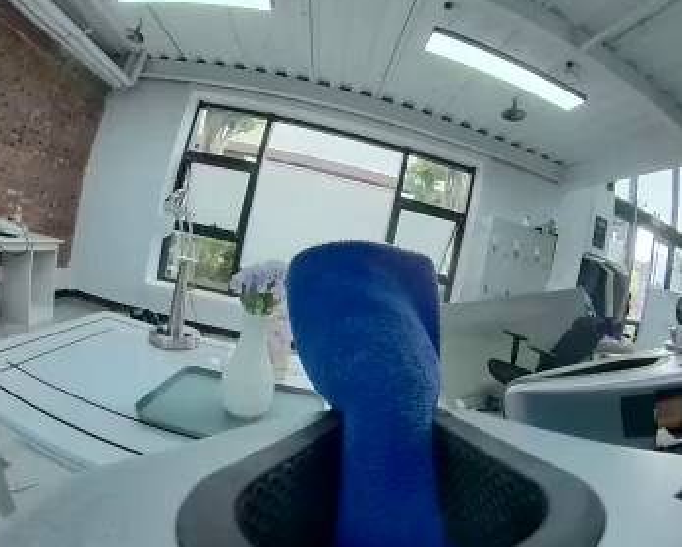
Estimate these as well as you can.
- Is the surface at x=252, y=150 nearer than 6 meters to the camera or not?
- yes
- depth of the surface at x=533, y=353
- 2.44 meters
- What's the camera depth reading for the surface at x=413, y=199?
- 3.50 meters
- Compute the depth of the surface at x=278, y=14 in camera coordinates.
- 1.99 meters
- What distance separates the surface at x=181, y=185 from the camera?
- 3.33 meters
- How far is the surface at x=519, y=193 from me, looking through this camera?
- 3.32 meters
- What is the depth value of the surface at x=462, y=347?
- 2.61 meters
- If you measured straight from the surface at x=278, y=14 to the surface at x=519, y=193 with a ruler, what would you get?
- 3.34 meters
